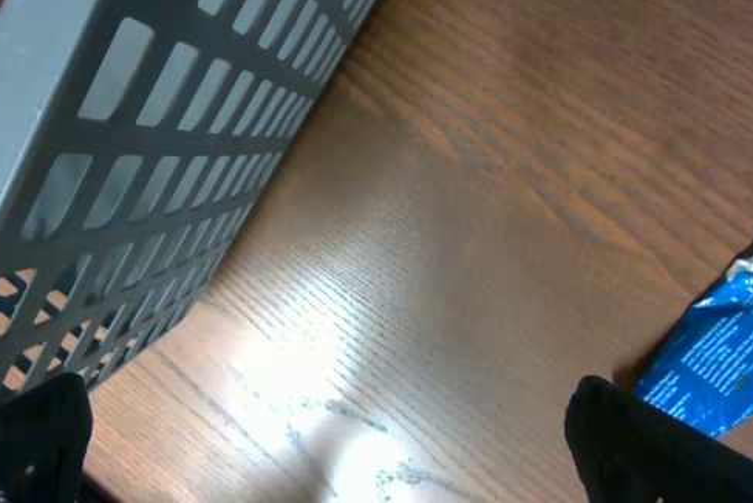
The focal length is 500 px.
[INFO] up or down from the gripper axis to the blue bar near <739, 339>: down
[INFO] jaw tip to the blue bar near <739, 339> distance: 29.3 cm
